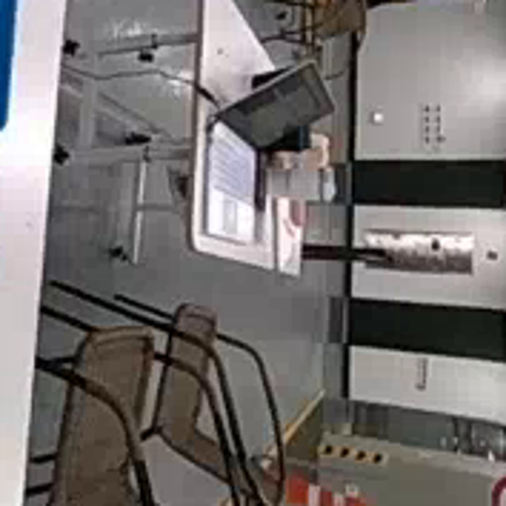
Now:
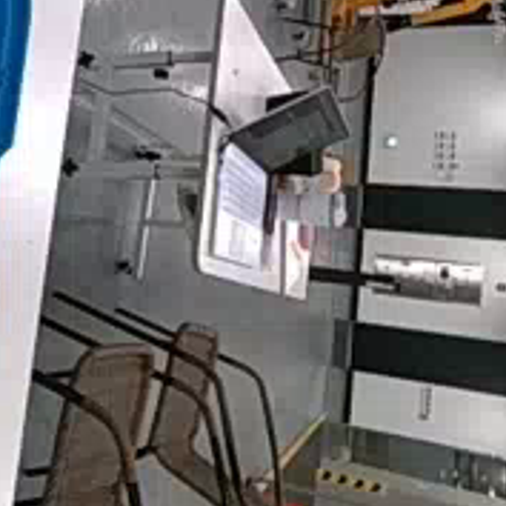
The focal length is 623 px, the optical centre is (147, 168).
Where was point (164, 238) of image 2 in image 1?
[157, 222]
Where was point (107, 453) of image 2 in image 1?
[112, 436]
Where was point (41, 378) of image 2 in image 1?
[44, 365]
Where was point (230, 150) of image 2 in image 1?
[218, 128]
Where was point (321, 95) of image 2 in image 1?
[306, 69]
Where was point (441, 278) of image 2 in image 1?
[432, 250]
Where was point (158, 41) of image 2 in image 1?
[142, 26]
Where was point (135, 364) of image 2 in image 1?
[136, 346]
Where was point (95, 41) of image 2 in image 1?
[79, 29]
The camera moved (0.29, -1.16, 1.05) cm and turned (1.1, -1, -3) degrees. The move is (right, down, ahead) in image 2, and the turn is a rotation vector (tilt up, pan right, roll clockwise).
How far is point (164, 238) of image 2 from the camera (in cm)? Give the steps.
In image 1: (157, 222)
Lens distortion: small
With the camera's turn undone = (157, 222) rotated by (-1.1, 1, 3) degrees = (165, 235)
Shift in y = 235 - 238 = -3 px, too small to triangulate
Depth by eye ≈ 287.6 cm
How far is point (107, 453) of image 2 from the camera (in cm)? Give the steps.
In image 1: (112, 436)
Lens distortion: small
With the camera's turn undone = (112, 436) rotated by (-1.1, 1, 3) degrees = (108, 448)
Shift in y = 448 - 453 = -5 px, too small to triangulate
Depth by eye ≈ 152.6 cm
